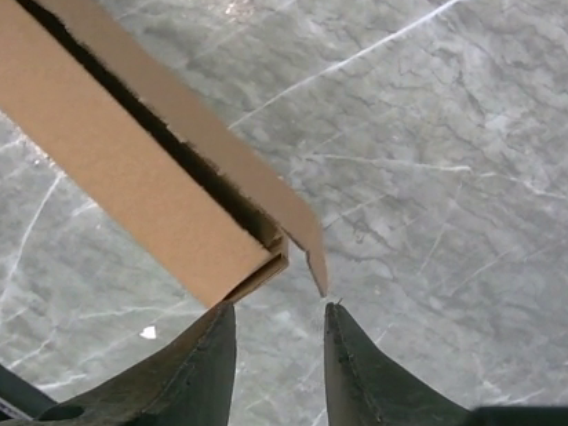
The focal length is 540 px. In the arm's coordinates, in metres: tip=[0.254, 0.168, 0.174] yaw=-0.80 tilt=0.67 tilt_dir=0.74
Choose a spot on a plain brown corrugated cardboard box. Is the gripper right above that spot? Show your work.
Plain brown corrugated cardboard box: pixel (126, 128)
Spot straight below the gripper: (283, 221)
Error right in the image ≈ -0.045 m
Error up in the image ≈ 0.051 m
Image right, in the arm's axes = (cos(yaw), sin(yaw)) = (cos(-0.80), sin(-0.80)) = (0.697, -0.717)
Image up, in the arm's axes = (-sin(yaw), cos(yaw)) = (0.717, 0.697)
Move = error right × image right + error up × image up = -0.045 × (0.697, -0.717) + 0.051 × (0.717, 0.697) = (0.005, 0.068) m
Target = tip + move = (0.254, 0.168) + (0.005, 0.068) = (0.259, 0.236) m
Length of the move = √(0.005² + 0.068²) = 0.068 m
Lined up (within 0.02 m)? 0.068 ≥ 0.02, so no
